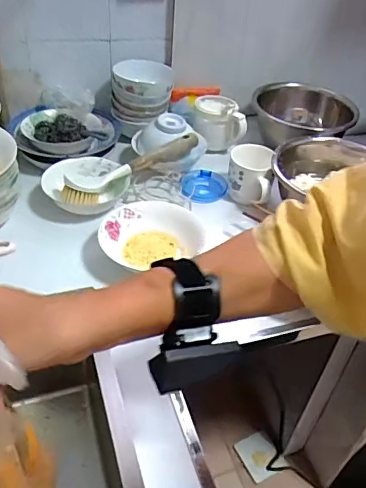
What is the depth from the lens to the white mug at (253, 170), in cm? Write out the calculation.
Edge pixels: (250, 143), (250, 205)
Physical size across the view ≈ 10.9 cm
Size in the image = 205 − 143 = 62 px
Focal length ≈ 460 px
Distance from the camera = focal length × physical size / size in the image = 460 × 10.9 / 62 = 80.9 cm
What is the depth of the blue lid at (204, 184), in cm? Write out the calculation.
Edge pixels: (180, 186), (228, 186)
Physical size across the view ≈ 8.8 cm
Size in the image = 228 − 180 = 48 px
Distance from the camera = focal length × physical size / size in the image = 460 × 8.8 / 48 = 84.3 cm
